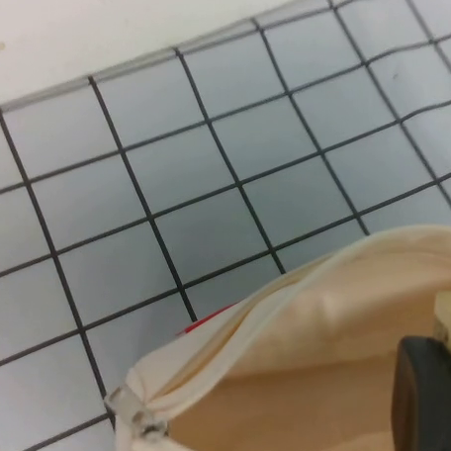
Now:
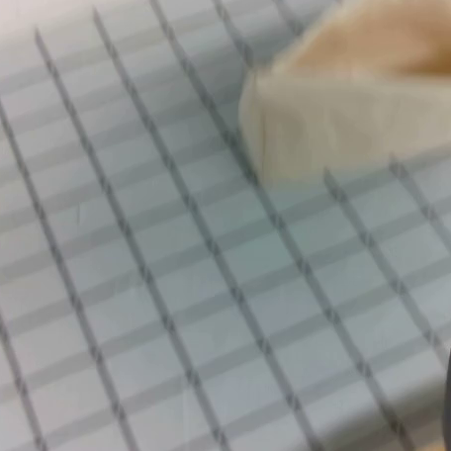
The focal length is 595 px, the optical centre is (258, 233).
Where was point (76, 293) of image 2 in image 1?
out of view
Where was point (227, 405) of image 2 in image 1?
out of view
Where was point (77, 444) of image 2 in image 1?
out of view
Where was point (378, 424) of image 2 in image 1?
out of view
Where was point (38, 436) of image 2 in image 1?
out of view
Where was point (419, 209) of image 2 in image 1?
out of view
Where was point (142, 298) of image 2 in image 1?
out of view
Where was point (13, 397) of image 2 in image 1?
out of view
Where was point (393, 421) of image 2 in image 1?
out of view
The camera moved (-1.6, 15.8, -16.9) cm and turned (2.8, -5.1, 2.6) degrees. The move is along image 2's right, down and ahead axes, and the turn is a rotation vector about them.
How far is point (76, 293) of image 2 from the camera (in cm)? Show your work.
Same point in image 1: out of view, so can't triangulate
Depth by eye ≈ 40.1 cm
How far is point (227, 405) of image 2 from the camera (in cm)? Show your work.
Same point in image 1: out of view, so can't triangulate
Depth by eye ≈ 36.7 cm
